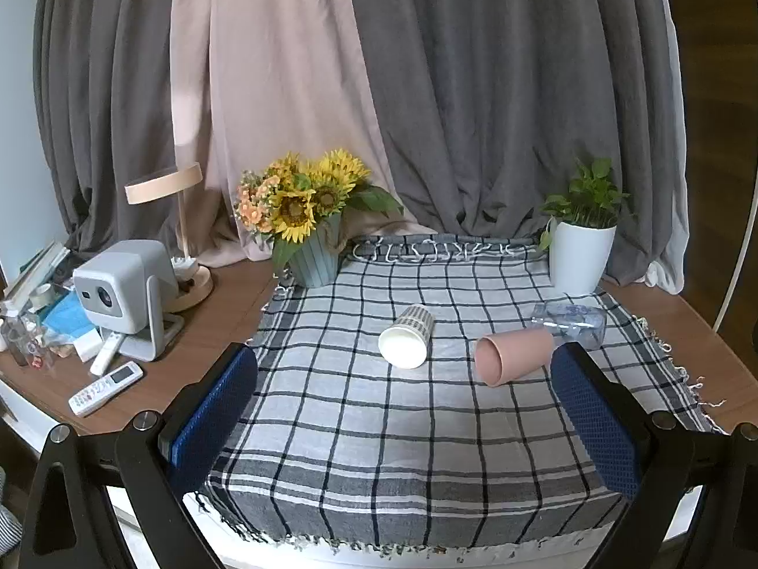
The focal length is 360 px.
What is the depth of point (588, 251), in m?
0.620
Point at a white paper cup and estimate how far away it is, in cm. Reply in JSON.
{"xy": [407, 336], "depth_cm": 49.7}
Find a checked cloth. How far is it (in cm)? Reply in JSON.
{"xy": [408, 437], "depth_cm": 39.7}
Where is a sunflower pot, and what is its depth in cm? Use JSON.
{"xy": [315, 259], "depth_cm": 71.0}
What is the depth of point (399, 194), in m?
0.876
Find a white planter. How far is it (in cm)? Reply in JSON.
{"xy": [580, 256], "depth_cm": 63.2}
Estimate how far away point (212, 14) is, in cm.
59.9
